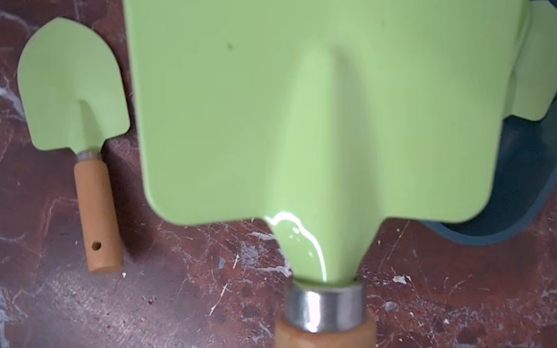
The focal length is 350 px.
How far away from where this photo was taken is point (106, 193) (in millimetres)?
286

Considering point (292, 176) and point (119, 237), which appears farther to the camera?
point (119, 237)

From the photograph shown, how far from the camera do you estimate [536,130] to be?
26.8 centimetres

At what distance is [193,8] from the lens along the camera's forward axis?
68 millimetres

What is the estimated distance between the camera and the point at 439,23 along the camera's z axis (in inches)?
2.74

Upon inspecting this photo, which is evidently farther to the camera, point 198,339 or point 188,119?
point 198,339

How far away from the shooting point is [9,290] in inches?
11.86

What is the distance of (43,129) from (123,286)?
0.129 metres

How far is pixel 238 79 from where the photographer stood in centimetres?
7.0

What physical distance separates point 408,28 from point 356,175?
0.093 ft

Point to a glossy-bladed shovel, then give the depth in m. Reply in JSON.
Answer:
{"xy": [321, 94], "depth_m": 0.071}

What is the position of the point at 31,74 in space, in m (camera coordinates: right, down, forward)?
(-0.188, -0.069, 0.314)

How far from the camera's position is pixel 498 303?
0.270 metres

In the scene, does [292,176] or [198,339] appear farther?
[198,339]

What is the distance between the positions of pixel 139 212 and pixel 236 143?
0.255 meters

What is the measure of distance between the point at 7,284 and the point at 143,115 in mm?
314

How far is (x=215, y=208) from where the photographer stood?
0.237 ft

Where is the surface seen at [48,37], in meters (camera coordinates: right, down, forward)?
(-0.178, -0.097, 0.321)
